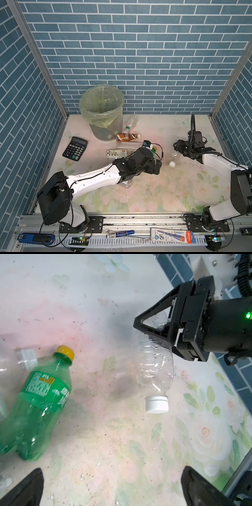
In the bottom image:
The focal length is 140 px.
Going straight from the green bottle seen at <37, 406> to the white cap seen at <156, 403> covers 16 cm.
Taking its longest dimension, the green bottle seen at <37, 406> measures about 15 cm.
